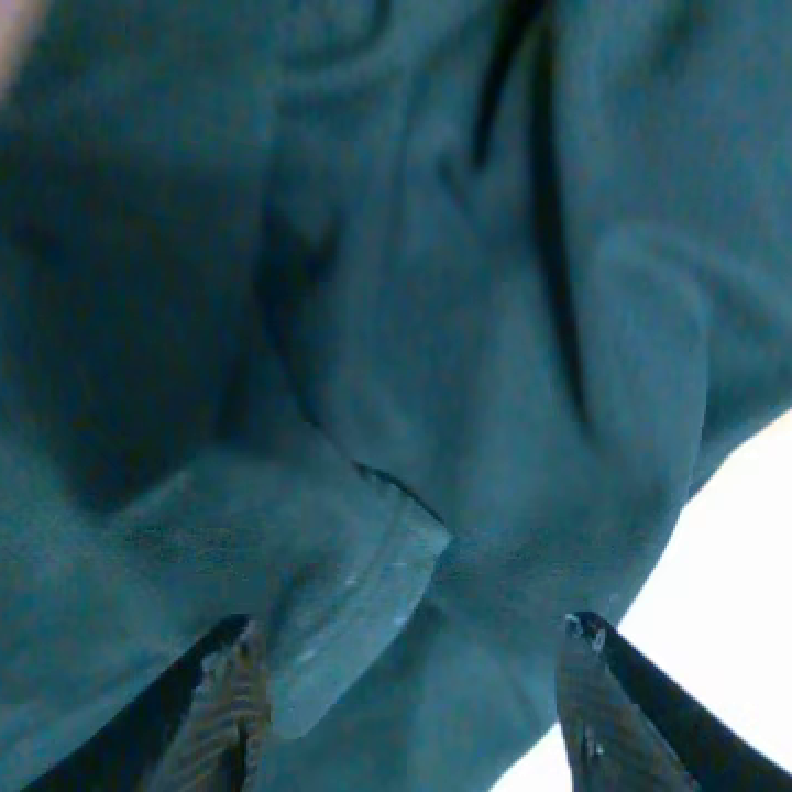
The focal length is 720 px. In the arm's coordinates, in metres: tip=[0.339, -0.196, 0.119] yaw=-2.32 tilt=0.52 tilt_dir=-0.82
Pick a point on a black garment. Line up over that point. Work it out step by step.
Black garment: pixel (379, 273)
Going straight down, the gripper lands at: (391, 532)
Gap right in the image ≈ -0.005 m
Gap up in the image ≈ 0.080 m
Image right, in the arm's axes = (cos(yaw), sin(yaw)) = (cos(-2.32), sin(-2.32)) = (-0.681, -0.732)
Image up, in the arm's axes = (-sin(yaw), cos(yaw)) = (0.732, -0.681)
Move = gap right × image right + gap up × image up = -0.005 × (-0.681, -0.732) + 0.080 × (0.732, -0.681) = (0.062, -0.051) m
Goal = tip + move = (0.339, -0.196) + (0.062, -0.051) = (0.401, -0.247) m
Distance to move = √(0.062² + (-0.051)²) = 0.080 m
Lined up before the move (within 0.02 m)? 0.080 ≥ 0.02, so no
